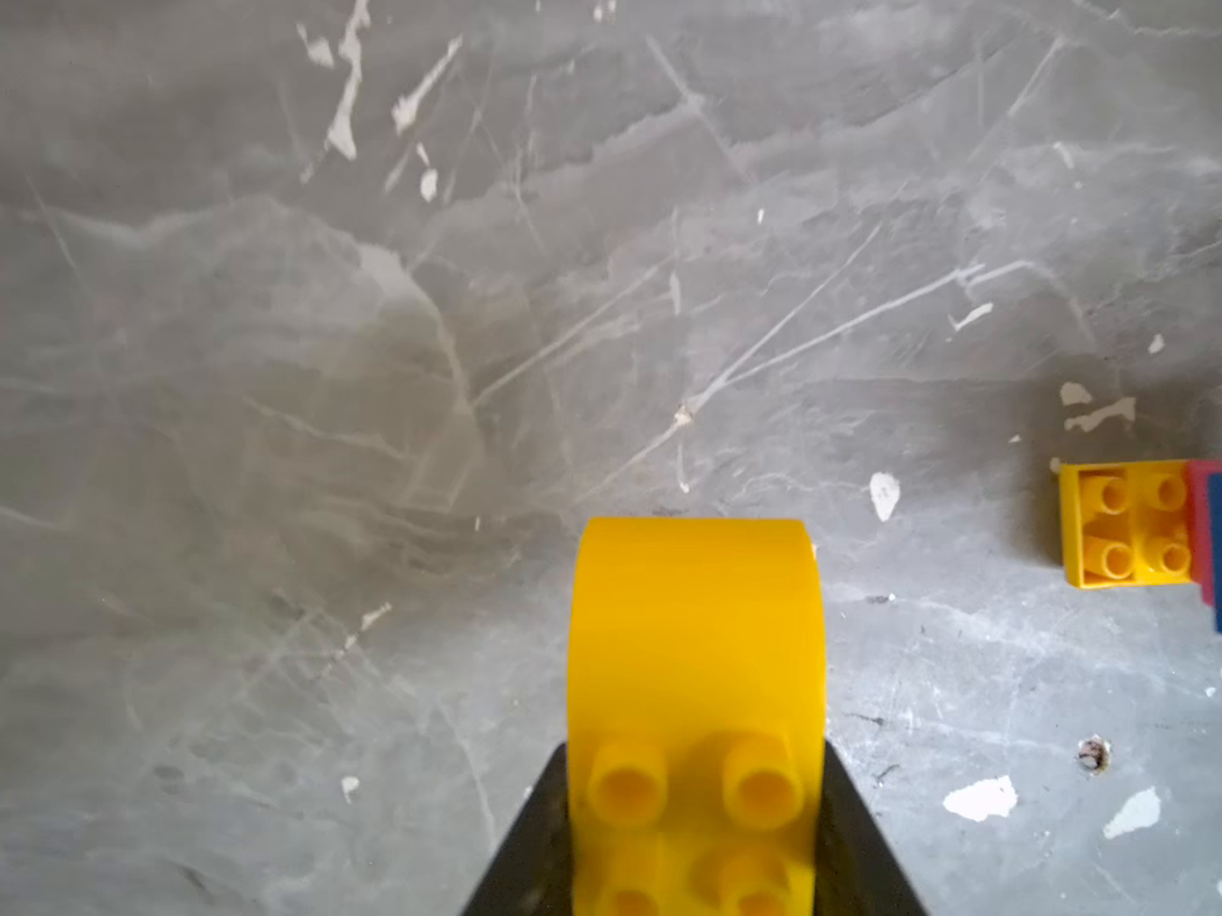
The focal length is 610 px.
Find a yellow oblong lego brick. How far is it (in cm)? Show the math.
Pixel: (695, 654)
Opposite edges: (568, 735), (822, 740)
Size in pixels = sqrt((822 - 568)^2 + (740 - 735)^2) = 254 px
Real size: about 3.1 cm
Depth = focal length * real size / size in pixels = 610 * 3.1 / 254 = 7.4 cm
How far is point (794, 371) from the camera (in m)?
0.179
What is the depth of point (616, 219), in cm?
17.7
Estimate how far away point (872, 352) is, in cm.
18.1
